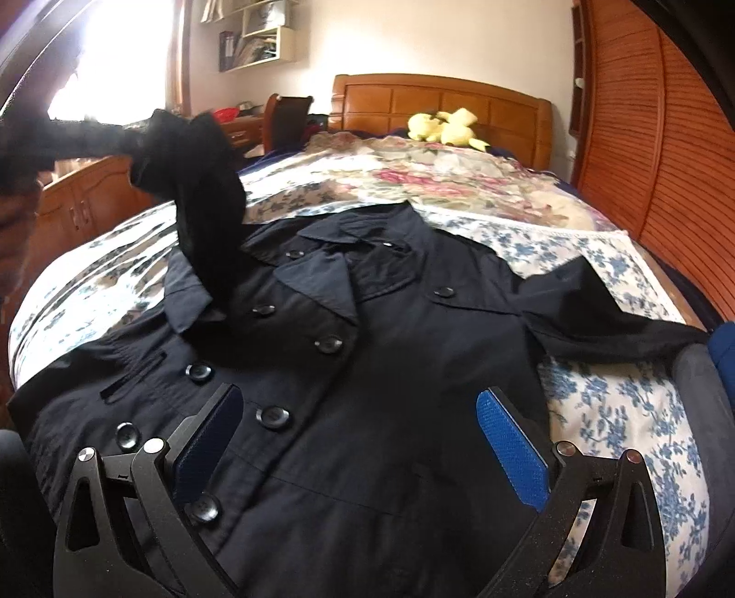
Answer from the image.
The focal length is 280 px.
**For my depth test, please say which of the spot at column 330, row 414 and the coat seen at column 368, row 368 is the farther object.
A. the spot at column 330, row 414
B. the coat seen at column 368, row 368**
B

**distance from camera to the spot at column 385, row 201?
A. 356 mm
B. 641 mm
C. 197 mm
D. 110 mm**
B

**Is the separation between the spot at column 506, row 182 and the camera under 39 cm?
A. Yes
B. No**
B

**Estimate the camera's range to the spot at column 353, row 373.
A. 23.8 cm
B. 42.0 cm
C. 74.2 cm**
A

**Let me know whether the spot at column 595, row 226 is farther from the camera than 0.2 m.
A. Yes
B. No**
A

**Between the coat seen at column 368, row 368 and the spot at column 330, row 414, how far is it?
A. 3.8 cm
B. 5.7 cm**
B

